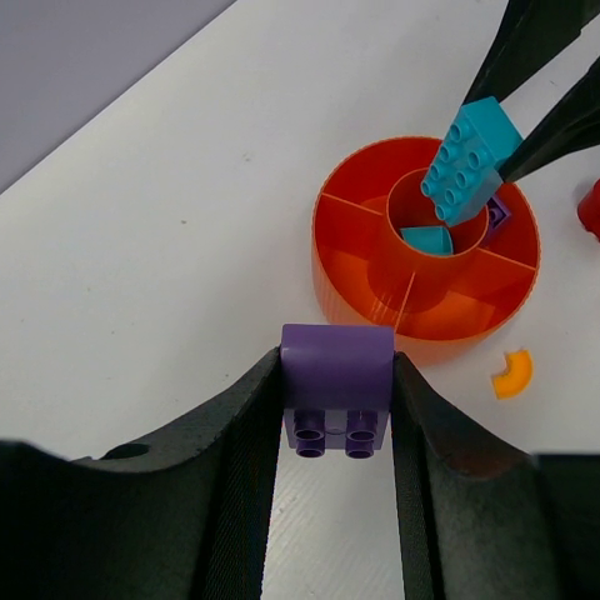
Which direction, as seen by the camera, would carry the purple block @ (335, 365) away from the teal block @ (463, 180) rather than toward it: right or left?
left
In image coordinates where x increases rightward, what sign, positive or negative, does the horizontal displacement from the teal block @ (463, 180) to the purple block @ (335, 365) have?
negative
